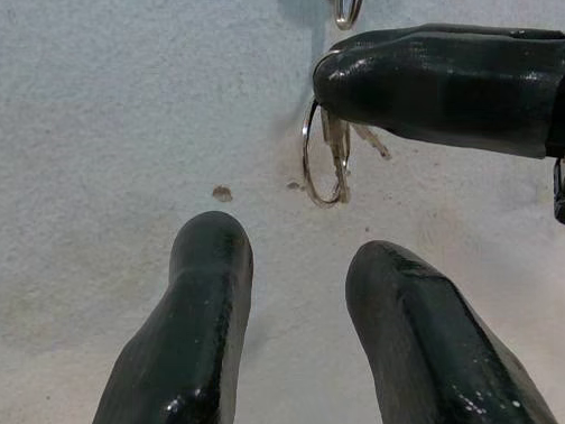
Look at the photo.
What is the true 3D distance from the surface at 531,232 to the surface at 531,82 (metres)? 0.210 metres
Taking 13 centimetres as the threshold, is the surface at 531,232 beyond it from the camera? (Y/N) Y.
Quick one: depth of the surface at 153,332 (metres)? It's about 0.065 metres away.
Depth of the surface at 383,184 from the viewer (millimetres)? About 233 millimetres.
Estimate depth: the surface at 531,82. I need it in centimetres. It's 11.2 centimetres away.
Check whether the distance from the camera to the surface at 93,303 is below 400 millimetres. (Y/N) Y.
